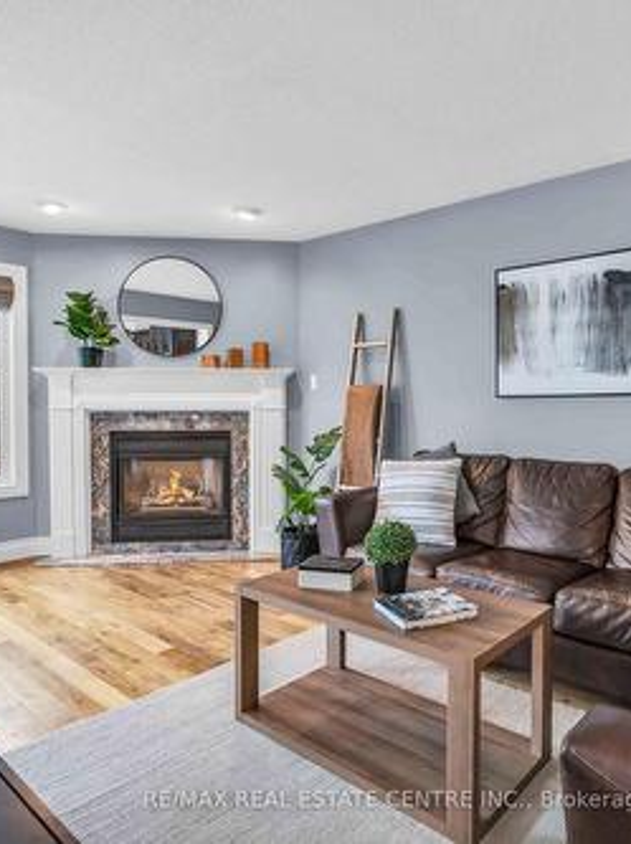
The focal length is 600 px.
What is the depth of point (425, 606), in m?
1.84
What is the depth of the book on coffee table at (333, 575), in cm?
209.4
